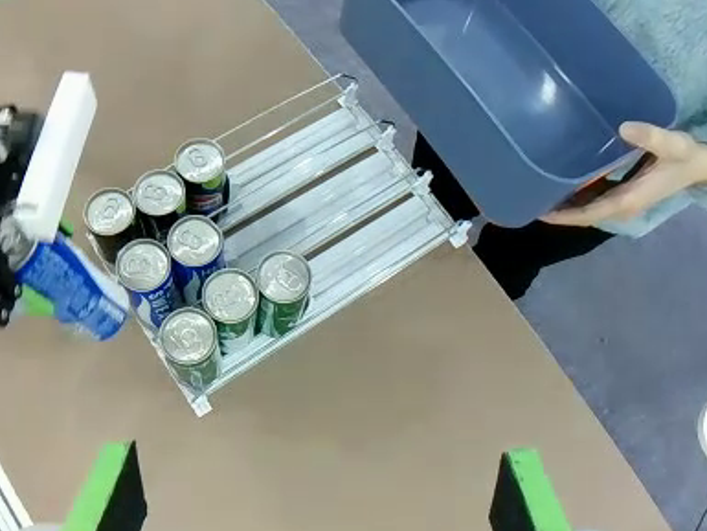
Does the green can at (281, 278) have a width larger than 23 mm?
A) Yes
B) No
A)
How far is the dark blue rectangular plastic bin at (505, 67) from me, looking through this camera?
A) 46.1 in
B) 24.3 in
B)
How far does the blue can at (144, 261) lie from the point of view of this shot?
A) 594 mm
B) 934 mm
A)
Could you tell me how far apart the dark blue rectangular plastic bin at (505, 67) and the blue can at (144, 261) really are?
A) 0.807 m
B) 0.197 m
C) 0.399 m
C)
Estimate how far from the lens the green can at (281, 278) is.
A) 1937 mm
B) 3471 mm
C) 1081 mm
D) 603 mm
D)
